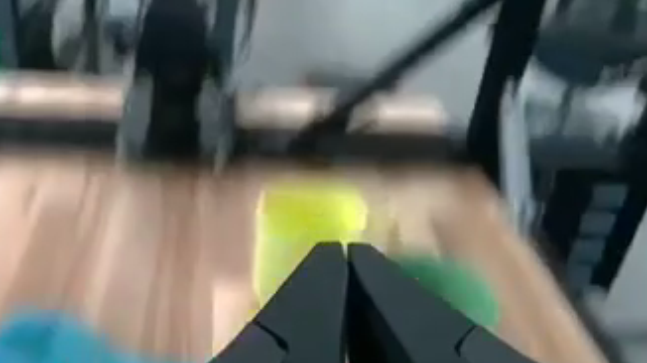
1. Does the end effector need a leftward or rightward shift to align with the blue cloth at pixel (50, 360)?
left
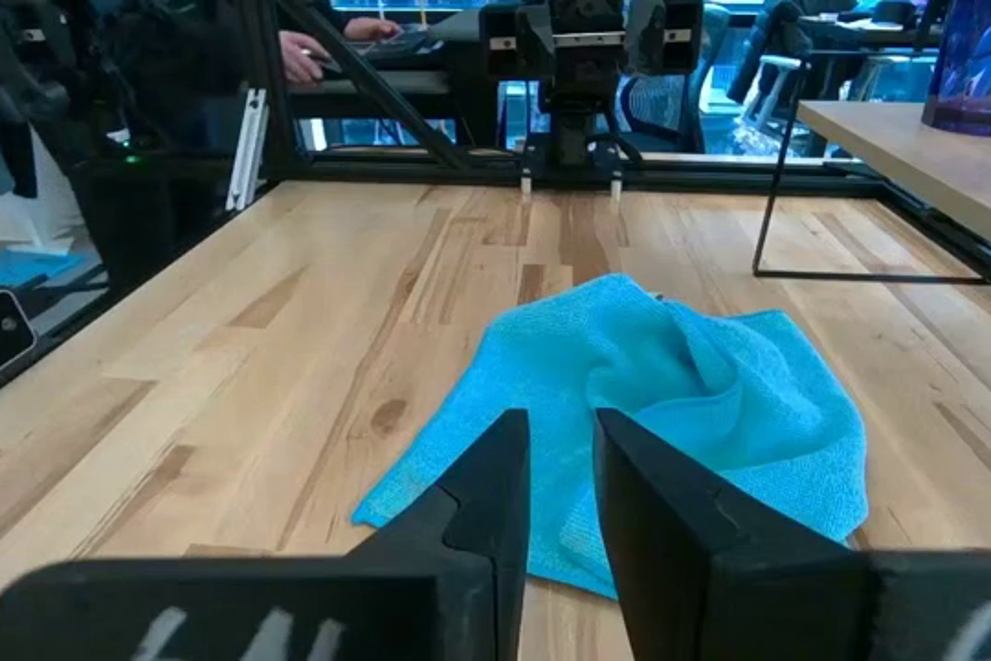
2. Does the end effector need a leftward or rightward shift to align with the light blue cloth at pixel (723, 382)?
right
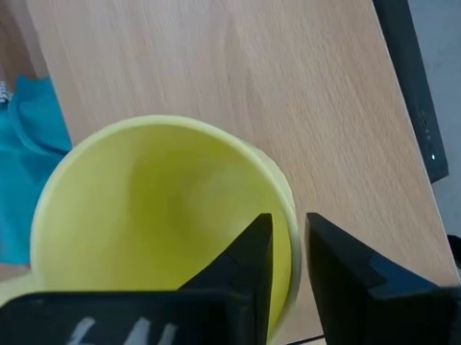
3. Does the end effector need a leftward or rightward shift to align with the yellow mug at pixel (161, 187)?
left
